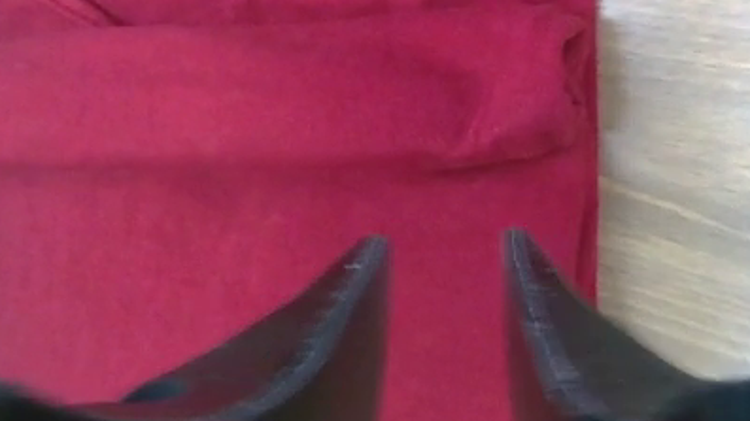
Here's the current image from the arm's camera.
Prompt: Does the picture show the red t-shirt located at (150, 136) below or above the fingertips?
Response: above

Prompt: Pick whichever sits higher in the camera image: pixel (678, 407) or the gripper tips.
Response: the gripper tips

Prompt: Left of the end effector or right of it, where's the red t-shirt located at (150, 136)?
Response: left

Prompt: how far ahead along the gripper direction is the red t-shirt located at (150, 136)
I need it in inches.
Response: 3.1 inches

